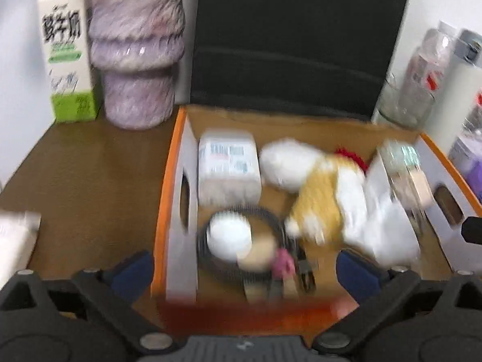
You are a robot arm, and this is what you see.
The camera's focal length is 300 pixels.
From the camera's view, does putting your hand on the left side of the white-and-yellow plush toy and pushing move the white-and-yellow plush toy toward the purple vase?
no

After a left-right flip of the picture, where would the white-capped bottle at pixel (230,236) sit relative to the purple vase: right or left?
left

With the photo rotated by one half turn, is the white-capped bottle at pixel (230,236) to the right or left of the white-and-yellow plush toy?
right

